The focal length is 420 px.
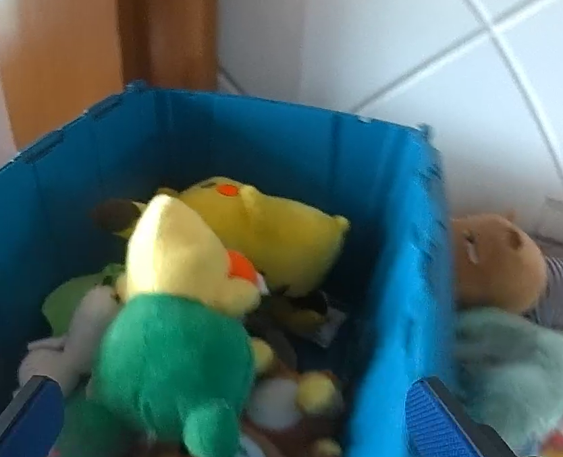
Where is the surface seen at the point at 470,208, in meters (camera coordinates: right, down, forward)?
(0.352, -0.041, 0.717)

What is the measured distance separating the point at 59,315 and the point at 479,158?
67.2 centimetres

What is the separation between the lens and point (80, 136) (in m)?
0.436

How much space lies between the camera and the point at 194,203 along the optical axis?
465 mm

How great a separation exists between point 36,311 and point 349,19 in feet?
1.985

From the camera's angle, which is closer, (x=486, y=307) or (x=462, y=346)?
(x=462, y=346)

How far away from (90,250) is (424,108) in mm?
554

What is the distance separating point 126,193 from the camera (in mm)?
535

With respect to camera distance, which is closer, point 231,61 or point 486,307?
point 486,307

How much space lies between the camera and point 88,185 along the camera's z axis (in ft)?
1.508

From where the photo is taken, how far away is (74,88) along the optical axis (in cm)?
61.4

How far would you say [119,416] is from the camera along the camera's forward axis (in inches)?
10.06

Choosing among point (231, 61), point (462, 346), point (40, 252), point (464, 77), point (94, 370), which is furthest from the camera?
point (231, 61)

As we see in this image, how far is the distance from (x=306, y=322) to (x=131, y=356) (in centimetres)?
31.3

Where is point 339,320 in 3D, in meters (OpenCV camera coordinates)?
(0.086, 0.132, 0.593)

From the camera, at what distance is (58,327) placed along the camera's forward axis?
1.148ft

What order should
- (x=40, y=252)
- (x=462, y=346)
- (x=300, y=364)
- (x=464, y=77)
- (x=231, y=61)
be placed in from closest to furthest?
(x=40, y=252)
(x=462, y=346)
(x=300, y=364)
(x=464, y=77)
(x=231, y=61)

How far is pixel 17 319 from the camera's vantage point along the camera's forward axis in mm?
365

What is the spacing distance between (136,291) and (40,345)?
0.409 feet

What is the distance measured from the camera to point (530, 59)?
54.6 centimetres

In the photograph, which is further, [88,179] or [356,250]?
[356,250]

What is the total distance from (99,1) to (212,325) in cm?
52.5

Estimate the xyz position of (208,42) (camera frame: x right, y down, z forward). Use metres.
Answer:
(-0.106, -0.292, 0.596)
